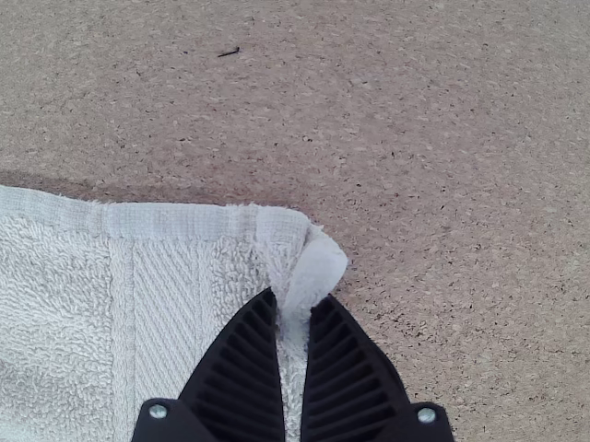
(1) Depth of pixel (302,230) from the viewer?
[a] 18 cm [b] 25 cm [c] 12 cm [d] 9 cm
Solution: [c] 12 cm
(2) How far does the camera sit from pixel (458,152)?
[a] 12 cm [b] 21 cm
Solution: [a] 12 cm
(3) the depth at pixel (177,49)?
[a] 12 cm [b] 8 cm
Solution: [a] 12 cm
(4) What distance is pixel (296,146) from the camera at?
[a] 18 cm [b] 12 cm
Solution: [b] 12 cm
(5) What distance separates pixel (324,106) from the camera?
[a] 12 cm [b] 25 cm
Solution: [a] 12 cm
